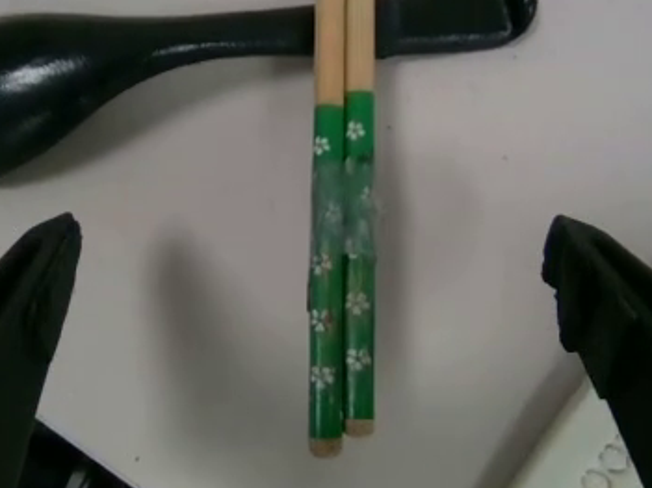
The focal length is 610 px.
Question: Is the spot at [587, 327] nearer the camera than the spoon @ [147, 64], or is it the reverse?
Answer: the spot at [587, 327]

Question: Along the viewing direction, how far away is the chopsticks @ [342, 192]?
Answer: 5.2 inches

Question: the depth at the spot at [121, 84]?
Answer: 5.4 inches

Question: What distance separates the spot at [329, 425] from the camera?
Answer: 4.7 inches

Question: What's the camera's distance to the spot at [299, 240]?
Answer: 6.1 inches

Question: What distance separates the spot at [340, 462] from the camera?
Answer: 6.0 inches

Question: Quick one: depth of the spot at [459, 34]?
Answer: 6.0 inches

